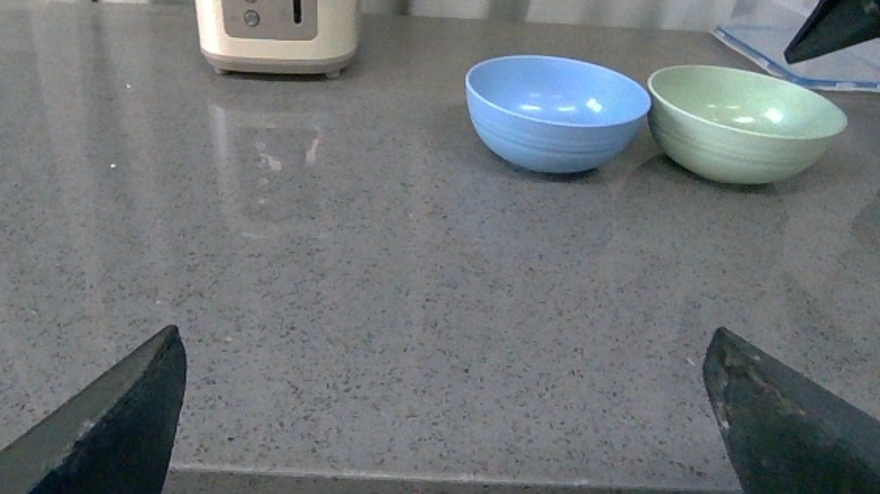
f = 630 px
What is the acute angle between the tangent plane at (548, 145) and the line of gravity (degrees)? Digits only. 17
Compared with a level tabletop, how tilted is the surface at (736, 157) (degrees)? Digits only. 70
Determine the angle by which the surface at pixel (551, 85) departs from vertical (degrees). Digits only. 21
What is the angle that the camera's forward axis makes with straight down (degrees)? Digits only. 55
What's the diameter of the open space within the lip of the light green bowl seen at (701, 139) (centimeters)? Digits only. 13
